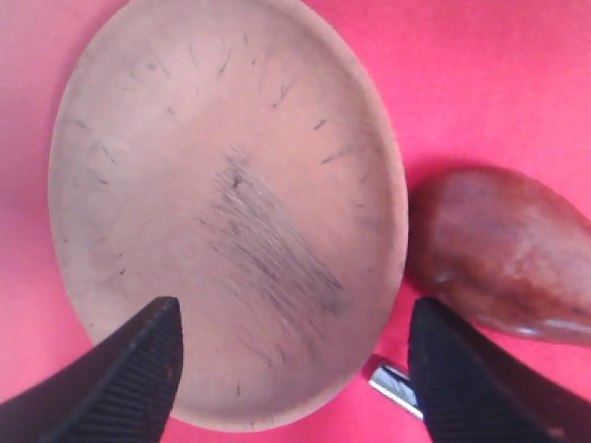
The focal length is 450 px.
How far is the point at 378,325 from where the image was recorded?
12.6 centimetres

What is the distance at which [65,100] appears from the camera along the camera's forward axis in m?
0.19

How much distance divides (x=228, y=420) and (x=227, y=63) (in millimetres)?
119

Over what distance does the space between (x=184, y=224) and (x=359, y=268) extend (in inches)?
2.77

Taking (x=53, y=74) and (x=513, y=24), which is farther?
(x=53, y=74)

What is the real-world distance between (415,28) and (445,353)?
0.276 ft

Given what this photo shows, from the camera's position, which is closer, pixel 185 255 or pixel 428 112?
pixel 428 112

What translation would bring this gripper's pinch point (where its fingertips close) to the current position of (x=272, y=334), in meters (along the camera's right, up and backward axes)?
(-0.006, -0.012, -0.032)

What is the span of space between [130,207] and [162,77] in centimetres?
5.2

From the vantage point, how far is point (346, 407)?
14.7 centimetres

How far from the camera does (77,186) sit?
19.0cm

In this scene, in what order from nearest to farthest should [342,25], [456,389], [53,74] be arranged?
[456,389] < [342,25] < [53,74]

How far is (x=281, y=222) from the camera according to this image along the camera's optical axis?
14.9 cm

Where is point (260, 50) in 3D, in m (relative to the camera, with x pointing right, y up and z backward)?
(-0.010, 0.049, -0.145)

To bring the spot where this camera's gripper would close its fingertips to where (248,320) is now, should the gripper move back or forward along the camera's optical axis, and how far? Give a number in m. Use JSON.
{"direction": "forward", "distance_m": 0.037}

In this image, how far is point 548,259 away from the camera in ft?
0.37

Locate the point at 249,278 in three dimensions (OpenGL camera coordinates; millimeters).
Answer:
(-15, -26, -157)

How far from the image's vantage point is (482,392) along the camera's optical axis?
79 millimetres

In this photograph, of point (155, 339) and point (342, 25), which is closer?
point (155, 339)

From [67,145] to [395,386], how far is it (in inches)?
6.10

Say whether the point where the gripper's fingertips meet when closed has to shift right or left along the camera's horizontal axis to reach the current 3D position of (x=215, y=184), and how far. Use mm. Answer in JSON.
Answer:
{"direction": "left", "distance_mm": 27}

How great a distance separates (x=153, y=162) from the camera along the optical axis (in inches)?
6.79

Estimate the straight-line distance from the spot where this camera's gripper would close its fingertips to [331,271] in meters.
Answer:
0.03

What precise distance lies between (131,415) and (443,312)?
0.228 feet

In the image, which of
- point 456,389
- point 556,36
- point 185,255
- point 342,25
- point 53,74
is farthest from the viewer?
point 53,74

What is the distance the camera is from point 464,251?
119 mm

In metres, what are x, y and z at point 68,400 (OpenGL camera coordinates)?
(-0.035, -0.030, -0.071)
